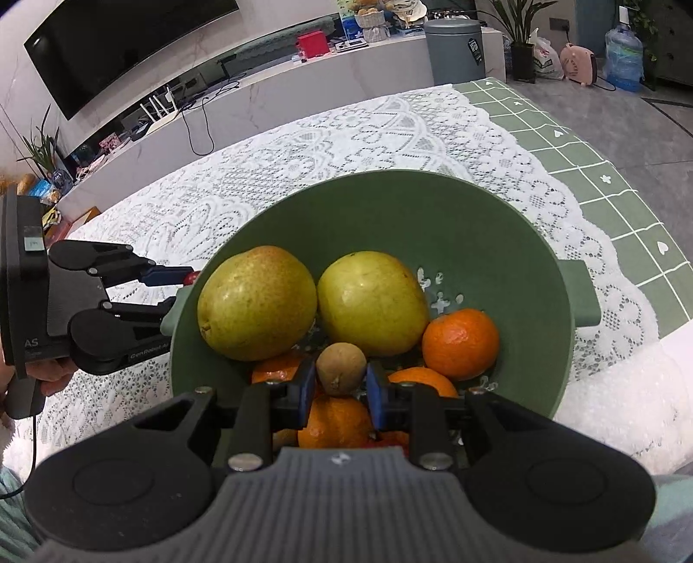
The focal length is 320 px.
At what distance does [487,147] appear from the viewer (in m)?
0.315

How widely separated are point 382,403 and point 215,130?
1.654 meters

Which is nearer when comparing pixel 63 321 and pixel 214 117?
pixel 63 321

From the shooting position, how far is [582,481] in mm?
41

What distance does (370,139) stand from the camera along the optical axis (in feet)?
1.254

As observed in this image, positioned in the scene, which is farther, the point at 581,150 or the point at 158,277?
the point at 581,150

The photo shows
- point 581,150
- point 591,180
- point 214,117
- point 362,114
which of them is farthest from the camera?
point 214,117

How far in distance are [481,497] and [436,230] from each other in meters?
0.176

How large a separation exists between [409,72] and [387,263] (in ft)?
4.891

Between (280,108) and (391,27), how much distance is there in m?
0.706

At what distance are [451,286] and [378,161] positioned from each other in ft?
0.646

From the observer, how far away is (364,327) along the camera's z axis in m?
0.171

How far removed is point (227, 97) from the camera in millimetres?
1260

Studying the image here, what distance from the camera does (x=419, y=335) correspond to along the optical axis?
0.178 m

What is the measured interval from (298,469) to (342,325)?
0.123 meters

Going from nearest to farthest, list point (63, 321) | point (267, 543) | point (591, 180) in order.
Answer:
1. point (267, 543)
2. point (63, 321)
3. point (591, 180)

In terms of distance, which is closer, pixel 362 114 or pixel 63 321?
pixel 63 321

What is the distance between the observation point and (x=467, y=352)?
15.5cm

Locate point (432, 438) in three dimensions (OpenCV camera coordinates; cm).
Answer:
(2.0, 3.3, 6.5)

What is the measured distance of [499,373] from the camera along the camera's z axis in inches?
6.55

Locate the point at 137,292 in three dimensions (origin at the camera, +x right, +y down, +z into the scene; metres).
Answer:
(-0.242, 0.001, 0.333)

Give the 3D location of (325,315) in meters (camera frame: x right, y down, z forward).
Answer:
(-0.009, 0.014, 0.182)

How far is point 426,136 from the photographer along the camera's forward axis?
1.154 feet
